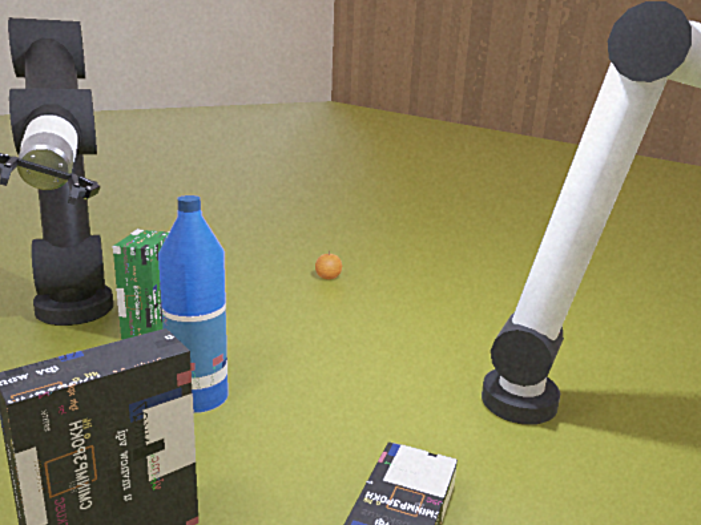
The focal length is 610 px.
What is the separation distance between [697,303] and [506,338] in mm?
732

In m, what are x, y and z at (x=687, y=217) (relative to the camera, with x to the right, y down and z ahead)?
(1.154, -0.155, 2.043)

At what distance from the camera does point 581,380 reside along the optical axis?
1.02 m

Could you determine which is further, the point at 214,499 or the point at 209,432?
the point at 209,432

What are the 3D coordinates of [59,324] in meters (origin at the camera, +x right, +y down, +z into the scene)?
(-0.530, 0.114, 1.135)

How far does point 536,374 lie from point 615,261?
86.1 cm

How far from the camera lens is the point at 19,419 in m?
0.54

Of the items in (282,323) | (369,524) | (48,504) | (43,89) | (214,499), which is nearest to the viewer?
(48,504)

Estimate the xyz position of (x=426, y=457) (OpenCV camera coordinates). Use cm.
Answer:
(9.5, 24.4, 76.3)

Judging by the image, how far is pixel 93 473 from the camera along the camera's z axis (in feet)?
1.98

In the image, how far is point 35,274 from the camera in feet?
3.61

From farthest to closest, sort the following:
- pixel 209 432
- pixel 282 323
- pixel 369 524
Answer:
pixel 282 323, pixel 209 432, pixel 369 524

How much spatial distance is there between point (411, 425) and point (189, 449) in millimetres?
346

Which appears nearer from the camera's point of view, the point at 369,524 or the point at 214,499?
the point at 369,524

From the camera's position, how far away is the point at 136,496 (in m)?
0.64

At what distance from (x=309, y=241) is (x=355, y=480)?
0.93 meters

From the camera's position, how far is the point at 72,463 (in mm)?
585

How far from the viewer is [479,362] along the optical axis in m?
1.07

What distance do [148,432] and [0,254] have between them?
1054 mm

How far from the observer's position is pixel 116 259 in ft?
3.42

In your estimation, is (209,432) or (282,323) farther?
(282,323)

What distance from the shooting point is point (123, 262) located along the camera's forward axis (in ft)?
3.42

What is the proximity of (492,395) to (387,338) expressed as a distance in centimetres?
27.4
